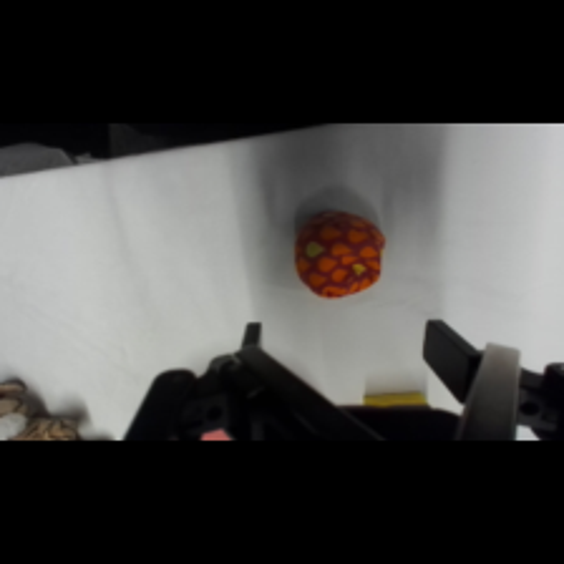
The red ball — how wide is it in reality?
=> 2.4 in.
